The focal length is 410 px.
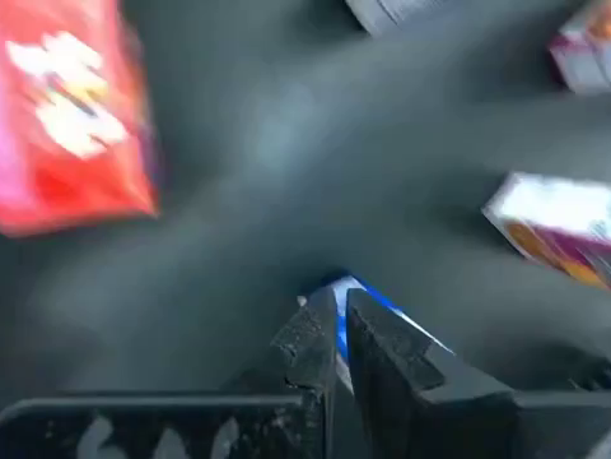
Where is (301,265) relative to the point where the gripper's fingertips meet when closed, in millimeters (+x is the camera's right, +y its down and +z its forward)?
(-13, 5, 176)

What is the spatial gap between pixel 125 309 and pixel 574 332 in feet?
1.346

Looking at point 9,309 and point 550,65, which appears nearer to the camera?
point 9,309

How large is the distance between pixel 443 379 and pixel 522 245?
304mm

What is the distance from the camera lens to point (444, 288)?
1.098 ft

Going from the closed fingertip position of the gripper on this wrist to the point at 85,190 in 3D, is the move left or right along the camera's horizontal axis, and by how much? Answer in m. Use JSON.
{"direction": "left", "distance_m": 0.079}

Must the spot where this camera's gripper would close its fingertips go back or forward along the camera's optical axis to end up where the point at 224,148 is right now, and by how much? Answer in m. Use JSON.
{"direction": "forward", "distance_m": 0.140}

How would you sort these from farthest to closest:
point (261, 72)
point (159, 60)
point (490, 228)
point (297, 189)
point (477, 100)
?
point (490, 228)
point (477, 100)
point (297, 189)
point (261, 72)
point (159, 60)

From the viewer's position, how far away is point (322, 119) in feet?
0.874

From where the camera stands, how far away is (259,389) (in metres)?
0.057

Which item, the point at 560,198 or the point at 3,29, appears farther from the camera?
the point at 560,198

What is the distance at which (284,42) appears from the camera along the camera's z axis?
24.7 cm

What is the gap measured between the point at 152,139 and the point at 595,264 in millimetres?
285

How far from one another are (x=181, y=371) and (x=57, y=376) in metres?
0.073

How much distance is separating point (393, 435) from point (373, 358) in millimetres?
13

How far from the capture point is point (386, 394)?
7.0 centimetres

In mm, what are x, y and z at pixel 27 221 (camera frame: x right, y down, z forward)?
(-86, -3, 126)

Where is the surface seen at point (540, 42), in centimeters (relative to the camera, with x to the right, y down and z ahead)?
(17.8, -14.1, 31.1)

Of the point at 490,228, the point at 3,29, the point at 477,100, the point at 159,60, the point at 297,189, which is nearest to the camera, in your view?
the point at 3,29

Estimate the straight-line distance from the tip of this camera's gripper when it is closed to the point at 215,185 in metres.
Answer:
0.165

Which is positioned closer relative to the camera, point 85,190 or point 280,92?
point 85,190

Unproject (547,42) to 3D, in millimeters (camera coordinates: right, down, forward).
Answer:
(185, -142, 313)

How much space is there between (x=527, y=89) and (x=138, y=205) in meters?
0.306

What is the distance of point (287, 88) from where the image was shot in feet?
0.834

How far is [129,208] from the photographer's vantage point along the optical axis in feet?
0.447

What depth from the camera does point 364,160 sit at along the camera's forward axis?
28.3 cm

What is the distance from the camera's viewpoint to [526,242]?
0.313m
